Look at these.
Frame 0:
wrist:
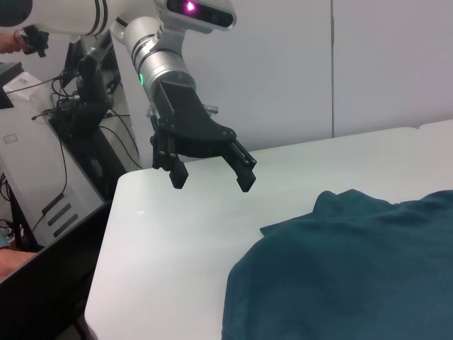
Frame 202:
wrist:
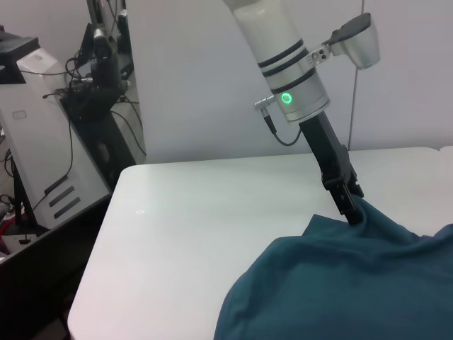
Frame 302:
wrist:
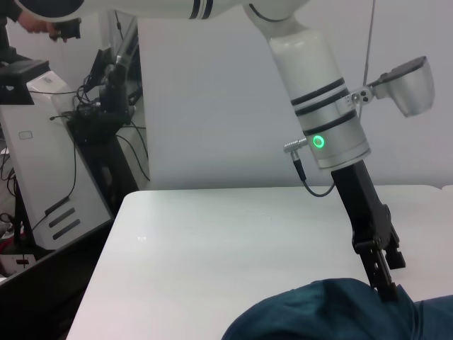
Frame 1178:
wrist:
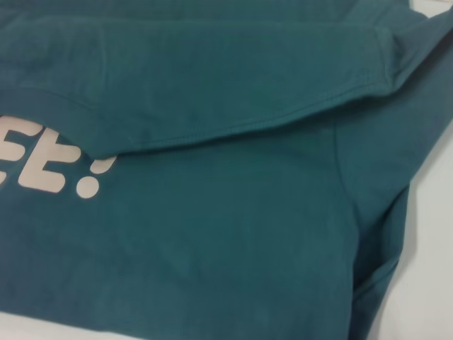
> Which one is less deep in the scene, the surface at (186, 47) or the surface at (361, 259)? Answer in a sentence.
The surface at (186, 47) and the surface at (361, 259) differ in depth, and the closer of them is the surface at (361, 259).
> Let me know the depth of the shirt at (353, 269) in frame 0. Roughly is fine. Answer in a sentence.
From where the picture was taken, the shirt at (353, 269) in frame 0 is about 49 centimeters away.
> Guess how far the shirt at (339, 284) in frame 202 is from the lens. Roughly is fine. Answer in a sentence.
In camera coordinates, the shirt at (339, 284) in frame 202 has a depth of 48 centimeters.
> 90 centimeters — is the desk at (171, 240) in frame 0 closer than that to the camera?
yes
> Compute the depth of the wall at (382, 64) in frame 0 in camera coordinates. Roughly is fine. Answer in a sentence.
The picture puts the wall at (382, 64) in frame 0 at a depth of 79 centimeters.
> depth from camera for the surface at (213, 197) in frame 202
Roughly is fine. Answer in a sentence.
Along the camera's viewing axis, the surface at (213, 197) in frame 202 is 68 centimeters out.
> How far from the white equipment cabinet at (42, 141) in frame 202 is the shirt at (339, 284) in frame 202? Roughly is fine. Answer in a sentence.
The estimated distance from the white equipment cabinet at (42, 141) in frame 202 to the shirt at (339, 284) in frame 202 is 147 centimeters.
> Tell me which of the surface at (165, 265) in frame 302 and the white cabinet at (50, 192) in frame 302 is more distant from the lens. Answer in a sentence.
Between the surface at (165, 265) in frame 302 and the white cabinet at (50, 192) in frame 302, the one lying at greater depth is the white cabinet at (50, 192) in frame 302.
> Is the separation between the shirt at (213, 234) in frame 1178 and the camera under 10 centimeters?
no
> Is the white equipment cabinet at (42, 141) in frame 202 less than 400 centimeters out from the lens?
yes
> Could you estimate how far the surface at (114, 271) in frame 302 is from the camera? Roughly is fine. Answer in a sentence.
Judging by eye, the surface at (114, 271) in frame 302 is 58 centimeters from the camera.
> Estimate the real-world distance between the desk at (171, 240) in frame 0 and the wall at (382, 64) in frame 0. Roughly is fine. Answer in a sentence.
The Euclidean distance from the desk at (171, 240) in frame 0 to the wall at (382, 64) in frame 0 measures 50 centimeters.
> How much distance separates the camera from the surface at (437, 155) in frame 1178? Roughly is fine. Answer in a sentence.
The surface at (437, 155) in frame 1178 is at a depth of 25 centimeters.
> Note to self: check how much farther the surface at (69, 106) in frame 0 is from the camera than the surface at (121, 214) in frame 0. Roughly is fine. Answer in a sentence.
Subtracting the depth of the surface at (121, 214) in frame 0 from that of the surface at (69, 106) in frame 0 gives 84 centimeters.
